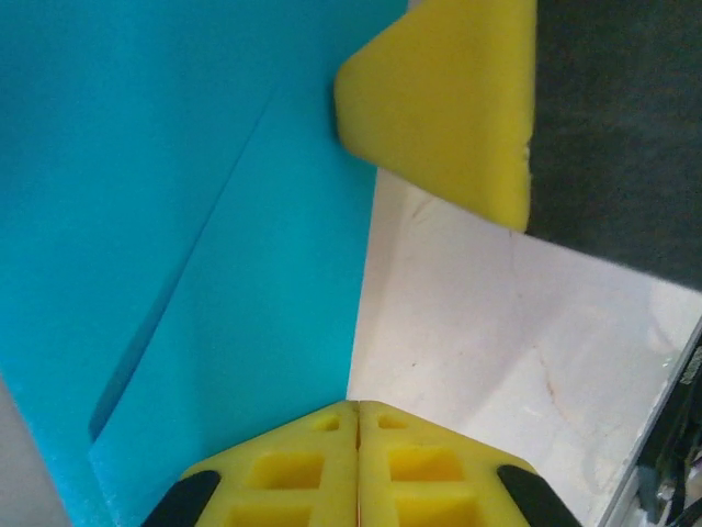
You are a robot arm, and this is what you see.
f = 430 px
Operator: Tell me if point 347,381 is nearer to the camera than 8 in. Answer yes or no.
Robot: yes
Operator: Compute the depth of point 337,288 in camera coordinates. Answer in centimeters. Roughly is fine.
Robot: ~9 cm
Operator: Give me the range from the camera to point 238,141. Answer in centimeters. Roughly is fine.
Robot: ~7 cm
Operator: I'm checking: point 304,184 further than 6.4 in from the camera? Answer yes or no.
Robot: no
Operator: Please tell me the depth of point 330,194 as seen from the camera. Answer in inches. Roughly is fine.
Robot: ~3 in
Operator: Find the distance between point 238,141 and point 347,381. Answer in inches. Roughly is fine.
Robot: ~2 in
